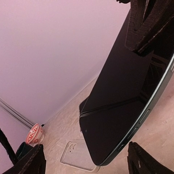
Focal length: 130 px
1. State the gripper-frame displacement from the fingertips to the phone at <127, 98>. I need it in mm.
right: 29 millimeters / up: 43 millimeters / forward: 11 millimeters
